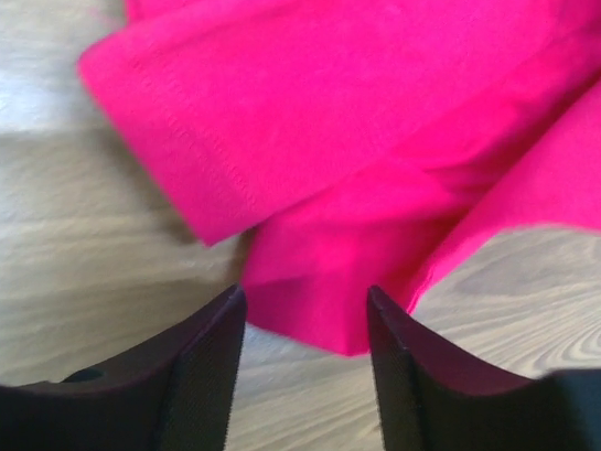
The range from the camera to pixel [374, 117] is 6.0 inches.
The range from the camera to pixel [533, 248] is 9.7 inches.
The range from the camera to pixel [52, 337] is 5.6 inches.
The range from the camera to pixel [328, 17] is 5.5 inches.
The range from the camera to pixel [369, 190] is 6.6 inches.
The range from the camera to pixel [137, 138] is 5.1 inches.
